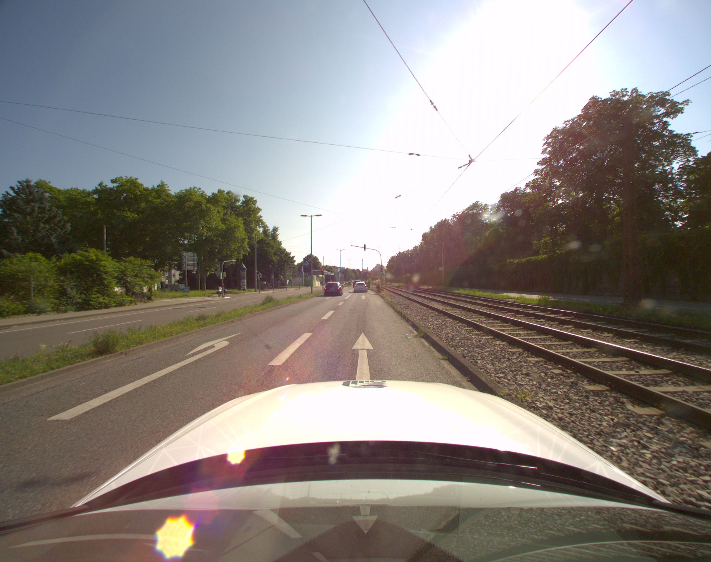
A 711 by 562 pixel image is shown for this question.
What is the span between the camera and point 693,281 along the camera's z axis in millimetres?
11835

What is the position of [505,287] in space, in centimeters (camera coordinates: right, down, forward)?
(1468, 82, 2693)

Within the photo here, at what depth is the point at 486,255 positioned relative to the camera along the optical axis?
3058cm

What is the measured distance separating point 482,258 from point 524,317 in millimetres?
23049

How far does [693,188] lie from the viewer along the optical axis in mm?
13519

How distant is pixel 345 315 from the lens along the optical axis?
12226mm

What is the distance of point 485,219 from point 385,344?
4229cm

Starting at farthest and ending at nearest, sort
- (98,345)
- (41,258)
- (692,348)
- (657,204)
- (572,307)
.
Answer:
(41,258) > (657,204) > (572,307) > (98,345) > (692,348)

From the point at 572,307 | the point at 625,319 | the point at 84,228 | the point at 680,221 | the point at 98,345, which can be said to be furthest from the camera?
the point at 84,228

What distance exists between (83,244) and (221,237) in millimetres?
30471

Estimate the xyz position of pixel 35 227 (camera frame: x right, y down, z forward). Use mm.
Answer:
(-37893, -6038, 31055)

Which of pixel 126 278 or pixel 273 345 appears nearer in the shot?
pixel 273 345

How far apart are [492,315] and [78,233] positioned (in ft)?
221

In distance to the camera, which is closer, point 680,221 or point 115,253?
point 680,221

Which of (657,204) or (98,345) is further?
(657,204)

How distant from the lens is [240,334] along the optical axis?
26.6 ft

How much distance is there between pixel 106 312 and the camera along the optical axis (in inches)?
673

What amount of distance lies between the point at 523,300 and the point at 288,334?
1375cm

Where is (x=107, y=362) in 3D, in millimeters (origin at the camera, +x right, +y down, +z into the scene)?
(-5040, 1633, 5294)

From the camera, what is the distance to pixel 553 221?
733 inches

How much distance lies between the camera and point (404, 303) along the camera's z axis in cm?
1776

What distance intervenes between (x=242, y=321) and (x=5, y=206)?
52998 mm

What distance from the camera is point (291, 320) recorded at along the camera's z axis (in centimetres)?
1099
